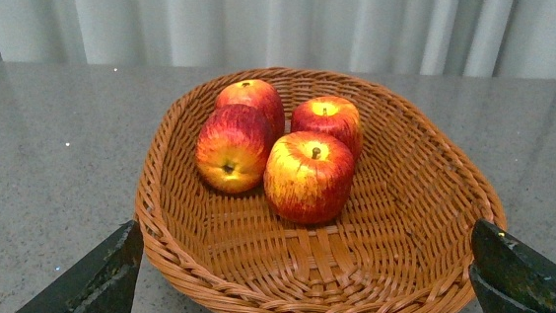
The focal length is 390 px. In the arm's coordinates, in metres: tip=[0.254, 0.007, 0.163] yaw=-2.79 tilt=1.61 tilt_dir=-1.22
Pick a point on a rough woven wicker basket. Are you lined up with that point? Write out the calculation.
Rough woven wicker basket: pixel (338, 290)
Where the gripper would land if it went straight down: below the image
Error right in the image ≈ 0.043 m
Error up in the image ≈ 0.102 m
Image right, in the arm's axes = (cos(yaw), sin(yaw)) = (cos(-2.79), sin(-2.79)) = (-0.939, -0.344)
Image up, in the arm's axes = (-sin(yaw), cos(yaw)) = (0.344, -0.939)
Move = error right × image right + error up × image up = 0.043 × (-0.939, -0.344) + 0.102 × (0.344, -0.939) = (-0.005, -0.111) m
New position = tip + move = (0.254, 0.007) + (-0.005, -0.111) = (0.249, -0.104) m
Length of the move = √((-0.005)² + (-0.111)²) = 0.111 m
Lined up (within 0.02 m)? 0.111 ≥ 0.02, so no
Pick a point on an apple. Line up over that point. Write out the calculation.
Apple: pixel (310, 168)
Where the gripper would land if it went straight down: below the image
Error right in the image ≈ 0.025 m
Error up in the image ≈ 0.159 m
Image right, in the arm's axes = (cos(yaw), sin(yaw)) = (cos(-2.79), sin(-2.79)) = (-0.939, -0.344)
Image up, in the arm's axes = (-sin(yaw), cos(yaw)) = (0.344, -0.939)
Move = error right × image right + error up × image up = 0.025 × (-0.939, -0.344) + 0.159 × (0.344, -0.939) = (0.031, -0.158) m
New position = tip + move = (0.254, 0.007) + (0.031, -0.158) = (0.285, -0.151) m
Length of the move = √(0.031² + (-0.158)²) = 0.161 m
Lined up before the move (within 0.02 m)? 0.161 ≥ 0.02, so no
